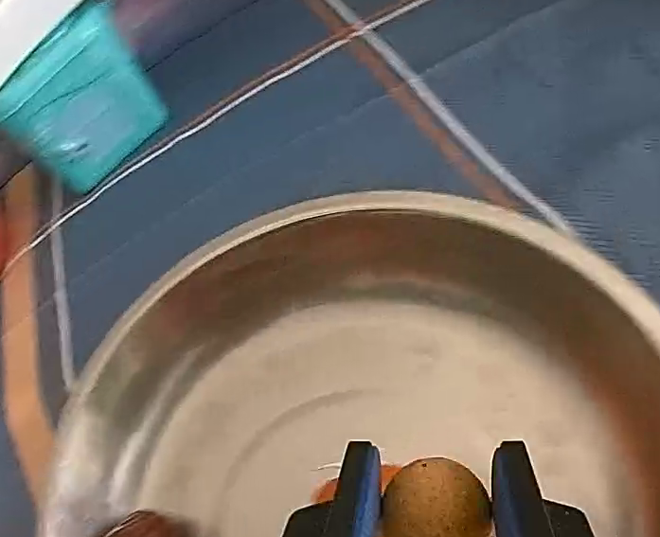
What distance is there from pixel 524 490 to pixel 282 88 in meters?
0.246

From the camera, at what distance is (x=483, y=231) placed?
178mm

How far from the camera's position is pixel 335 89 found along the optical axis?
27.6 centimetres

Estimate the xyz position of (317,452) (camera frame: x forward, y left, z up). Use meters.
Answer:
(0.193, 0.005, -0.063)

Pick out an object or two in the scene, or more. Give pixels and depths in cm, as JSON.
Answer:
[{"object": "small round tan fruit", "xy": [437, 517], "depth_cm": 10.9}]

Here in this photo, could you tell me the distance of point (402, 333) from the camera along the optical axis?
0.199m

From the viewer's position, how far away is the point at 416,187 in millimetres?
230

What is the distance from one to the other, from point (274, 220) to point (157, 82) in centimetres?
18.7

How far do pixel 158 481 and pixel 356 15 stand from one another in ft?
0.832

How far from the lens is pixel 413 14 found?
0.288 m

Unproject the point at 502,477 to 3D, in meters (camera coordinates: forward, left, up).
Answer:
(0.098, -0.031, -0.038)

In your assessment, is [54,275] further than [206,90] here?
No

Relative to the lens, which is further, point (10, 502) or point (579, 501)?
point (10, 502)

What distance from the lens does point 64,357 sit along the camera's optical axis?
0.247m

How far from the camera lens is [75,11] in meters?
0.255

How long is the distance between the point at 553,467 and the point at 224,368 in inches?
4.86

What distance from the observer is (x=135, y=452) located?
20.7cm

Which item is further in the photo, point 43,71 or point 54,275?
point 54,275
